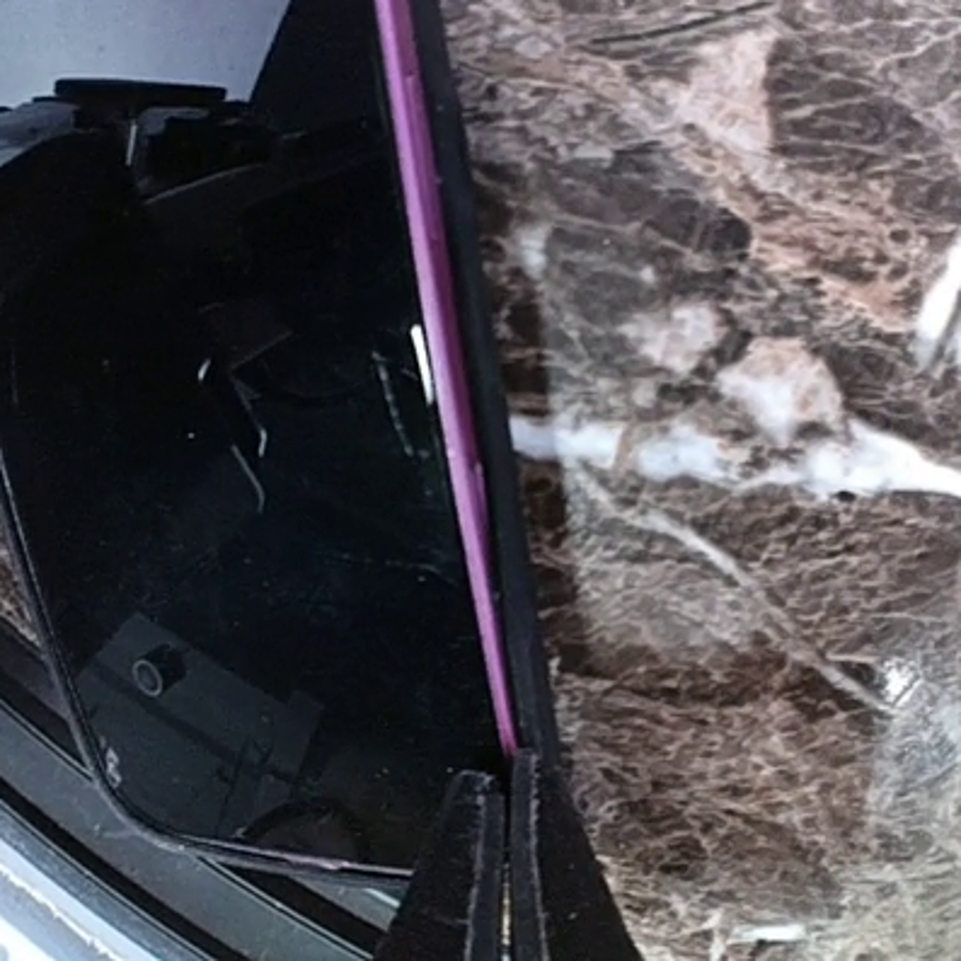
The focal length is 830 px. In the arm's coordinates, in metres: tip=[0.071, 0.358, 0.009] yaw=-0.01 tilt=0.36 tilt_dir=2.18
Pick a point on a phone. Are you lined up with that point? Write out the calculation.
Phone: pixel (216, 284)
Spot straight below the gripper: (525, 749)
Offset right in the image ≈ -0.033 m
Offset up in the image ≈ 0.063 m
Image right, in the arm's axes = (cos(yaw), sin(yaw)) = (cos(-0.01), sin(-0.01)) = (1.000, -0.010)
Image up, in the arm's axes = (-sin(yaw), cos(yaw)) = (0.010, 1.000)
Move = offset right · image right + offset up · image up = -0.033 · (1.000, -0.010) + 0.063 · (0.010, 1.000) = (-0.032, 0.063) m
Target = tip + move = (0.071, 0.358) + (-0.032, 0.063) = (0.039, 0.421) m
Distance to move = √((-0.032)² + 0.063²) = 0.071 m
Lined up (within 0.02 m)? 0.071 ≥ 0.02, so no
